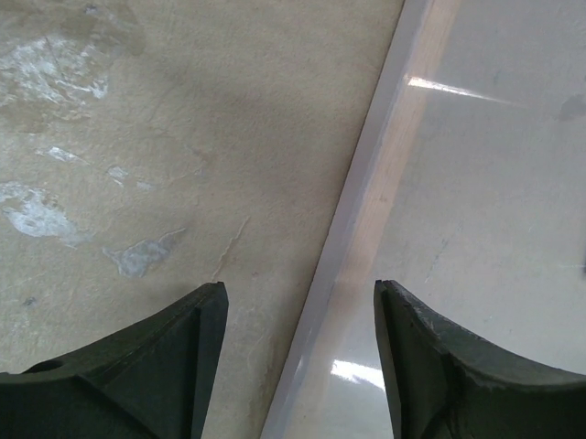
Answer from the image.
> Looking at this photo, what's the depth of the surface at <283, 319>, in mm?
183 mm
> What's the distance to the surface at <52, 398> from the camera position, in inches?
2.2 in
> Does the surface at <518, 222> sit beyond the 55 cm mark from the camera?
no
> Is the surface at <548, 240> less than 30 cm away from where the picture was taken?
yes
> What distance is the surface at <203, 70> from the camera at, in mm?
155 mm
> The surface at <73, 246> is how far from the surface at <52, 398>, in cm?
10.7 cm
